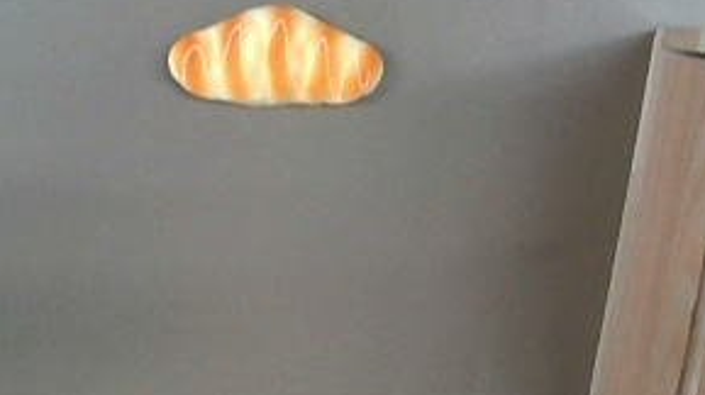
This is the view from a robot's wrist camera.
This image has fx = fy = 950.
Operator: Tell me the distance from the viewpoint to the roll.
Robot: 59.0 centimeters
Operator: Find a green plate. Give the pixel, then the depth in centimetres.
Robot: There isn't a green plate in this view.
